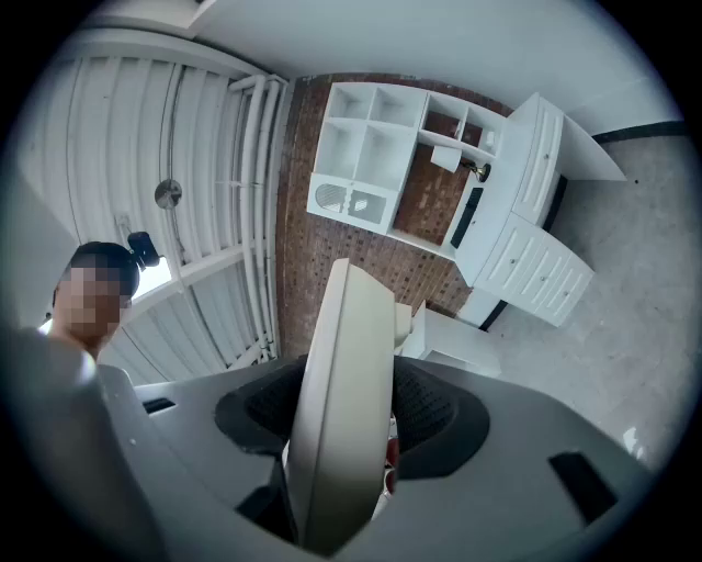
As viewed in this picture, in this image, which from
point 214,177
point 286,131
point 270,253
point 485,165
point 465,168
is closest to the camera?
point 485,165

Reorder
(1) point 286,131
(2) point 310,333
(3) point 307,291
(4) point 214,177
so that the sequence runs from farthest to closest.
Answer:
(2) point 310,333
(3) point 307,291
(1) point 286,131
(4) point 214,177

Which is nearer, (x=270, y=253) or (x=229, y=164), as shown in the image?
(x=229, y=164)

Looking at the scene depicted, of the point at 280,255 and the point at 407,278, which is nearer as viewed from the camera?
the point at 407,278

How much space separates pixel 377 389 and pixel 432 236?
1.467 meters

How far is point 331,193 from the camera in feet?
3.754

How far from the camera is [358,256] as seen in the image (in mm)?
1658

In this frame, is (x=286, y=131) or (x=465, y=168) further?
(x=286, y=131)

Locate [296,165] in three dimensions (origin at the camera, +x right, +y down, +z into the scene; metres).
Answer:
(-0.543, -1.141, 1.464)

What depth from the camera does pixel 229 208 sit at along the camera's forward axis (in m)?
1.534

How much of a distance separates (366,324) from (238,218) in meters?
2.224

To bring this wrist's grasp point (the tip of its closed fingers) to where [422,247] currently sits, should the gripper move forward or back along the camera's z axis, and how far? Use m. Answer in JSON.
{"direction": "forward", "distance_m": 0.979}

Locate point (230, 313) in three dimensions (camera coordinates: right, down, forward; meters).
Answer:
(-1.756, 0.532, 2.119)

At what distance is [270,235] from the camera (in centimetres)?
180.8

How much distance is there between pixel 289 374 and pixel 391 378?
56mm

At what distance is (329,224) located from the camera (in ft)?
5.314

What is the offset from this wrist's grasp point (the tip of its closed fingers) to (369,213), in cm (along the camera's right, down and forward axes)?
(14.0, -49.9, 100.9)

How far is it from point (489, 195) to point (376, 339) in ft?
3.753

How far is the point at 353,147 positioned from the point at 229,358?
3.437 m

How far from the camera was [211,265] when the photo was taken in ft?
4.599

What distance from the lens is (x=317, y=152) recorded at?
1.037 meters

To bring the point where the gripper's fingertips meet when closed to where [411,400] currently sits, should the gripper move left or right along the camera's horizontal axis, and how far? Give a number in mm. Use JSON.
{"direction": "right", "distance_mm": 38}

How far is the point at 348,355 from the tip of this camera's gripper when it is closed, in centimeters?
2.6

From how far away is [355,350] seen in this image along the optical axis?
8.6cm

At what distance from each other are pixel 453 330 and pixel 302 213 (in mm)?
1864

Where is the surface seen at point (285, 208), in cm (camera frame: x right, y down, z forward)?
(-72.3, -77.9, 172.4)

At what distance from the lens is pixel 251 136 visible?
3.354 feet
